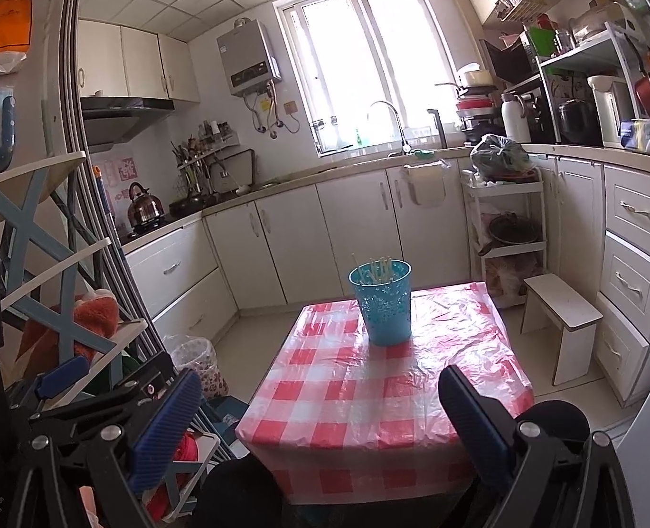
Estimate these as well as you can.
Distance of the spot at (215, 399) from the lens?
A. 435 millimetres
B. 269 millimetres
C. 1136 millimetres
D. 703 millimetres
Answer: C. 1136 millimetres
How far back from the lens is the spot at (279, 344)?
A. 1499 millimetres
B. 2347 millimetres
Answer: A. 1499 millimetres
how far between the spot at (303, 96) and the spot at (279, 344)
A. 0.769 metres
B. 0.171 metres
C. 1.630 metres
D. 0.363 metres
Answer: C. 1.630 metres
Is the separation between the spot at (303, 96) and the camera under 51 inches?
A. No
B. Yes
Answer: A. No
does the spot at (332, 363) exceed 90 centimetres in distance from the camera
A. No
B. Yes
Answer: A. No
